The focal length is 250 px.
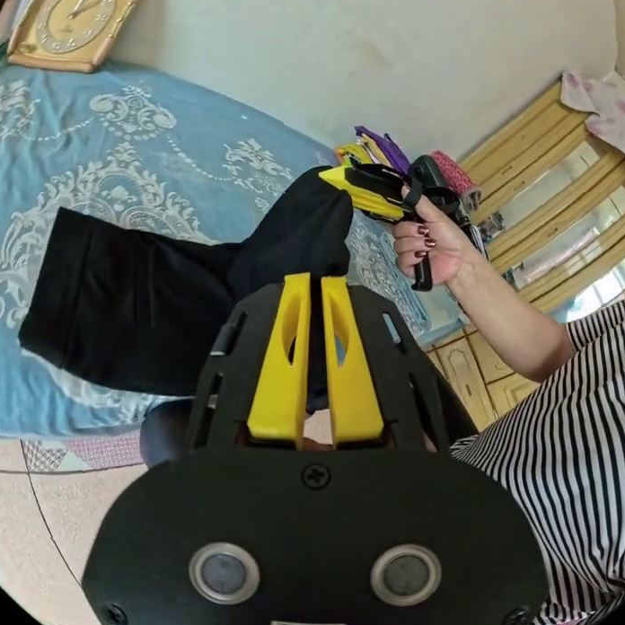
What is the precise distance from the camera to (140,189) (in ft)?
1.263

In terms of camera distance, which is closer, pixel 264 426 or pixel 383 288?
pixel 264 426

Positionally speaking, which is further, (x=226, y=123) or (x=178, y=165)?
(x=226, y=123)

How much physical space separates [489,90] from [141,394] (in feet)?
6.810

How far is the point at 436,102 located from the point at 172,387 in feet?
5.589

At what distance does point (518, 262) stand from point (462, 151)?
92.1 cm

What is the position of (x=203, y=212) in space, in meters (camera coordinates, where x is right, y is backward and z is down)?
(-0.229, -0.472, -0.204)

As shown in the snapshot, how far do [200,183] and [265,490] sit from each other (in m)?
0.609

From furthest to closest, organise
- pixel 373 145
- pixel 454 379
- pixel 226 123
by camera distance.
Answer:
pixel 454 379
pixel 373 145
pixel 226 123

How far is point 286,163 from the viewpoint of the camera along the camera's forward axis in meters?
0.792

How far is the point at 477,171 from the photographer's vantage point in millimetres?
1444

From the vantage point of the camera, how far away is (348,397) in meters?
0.073

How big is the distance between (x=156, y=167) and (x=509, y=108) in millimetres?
2177

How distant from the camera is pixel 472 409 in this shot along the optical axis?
1.686 metres

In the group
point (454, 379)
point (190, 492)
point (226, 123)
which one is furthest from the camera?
point (454, 379)

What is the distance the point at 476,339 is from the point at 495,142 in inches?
58.62

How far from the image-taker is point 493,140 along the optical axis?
1.291 m

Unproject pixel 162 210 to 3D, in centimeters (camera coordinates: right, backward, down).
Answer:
(-28.7, -40.6, -18.7)

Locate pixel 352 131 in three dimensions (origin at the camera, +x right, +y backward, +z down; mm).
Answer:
(212, -1113, -951)

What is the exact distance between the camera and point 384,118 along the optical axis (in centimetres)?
107.6

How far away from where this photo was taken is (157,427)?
0.270 m

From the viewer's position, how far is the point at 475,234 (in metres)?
1.044
